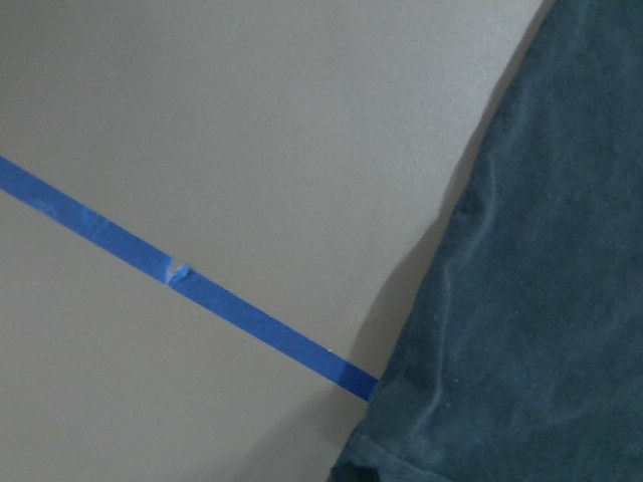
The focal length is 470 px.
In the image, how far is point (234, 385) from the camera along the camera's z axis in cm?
18.4

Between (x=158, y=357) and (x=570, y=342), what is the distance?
175 millimetres

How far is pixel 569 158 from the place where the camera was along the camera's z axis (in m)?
0.204

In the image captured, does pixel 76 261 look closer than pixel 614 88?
Yes

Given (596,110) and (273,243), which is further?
(596,110)

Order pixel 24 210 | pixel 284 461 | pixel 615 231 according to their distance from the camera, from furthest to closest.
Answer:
pixel 615 231
pixel 284 461
pixel 24 210

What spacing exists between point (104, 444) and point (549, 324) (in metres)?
0.189

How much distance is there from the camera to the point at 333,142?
7.35 inches

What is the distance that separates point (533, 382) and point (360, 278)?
0.299 ft

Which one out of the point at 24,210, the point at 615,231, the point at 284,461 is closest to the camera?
the point at 24,210

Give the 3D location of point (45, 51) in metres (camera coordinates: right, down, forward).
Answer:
(-0.098, -0.068, 0.165)

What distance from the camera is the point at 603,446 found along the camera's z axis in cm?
21.4

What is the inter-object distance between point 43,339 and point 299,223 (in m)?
0.104

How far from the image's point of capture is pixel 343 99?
187mm

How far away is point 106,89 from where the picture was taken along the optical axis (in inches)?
6.70

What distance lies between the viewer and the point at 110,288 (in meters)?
0.174

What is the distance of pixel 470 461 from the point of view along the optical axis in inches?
7.86

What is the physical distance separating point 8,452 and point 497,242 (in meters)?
0.207

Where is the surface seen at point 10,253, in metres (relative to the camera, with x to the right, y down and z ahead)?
(-0.111, 0.004, 0.167)

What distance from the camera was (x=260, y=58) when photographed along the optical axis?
18.0 cm

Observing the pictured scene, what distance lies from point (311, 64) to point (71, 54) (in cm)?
8.7

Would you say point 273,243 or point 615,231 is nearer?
point 273,243

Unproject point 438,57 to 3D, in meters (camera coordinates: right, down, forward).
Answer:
(0.048, -0.077, 0.193)
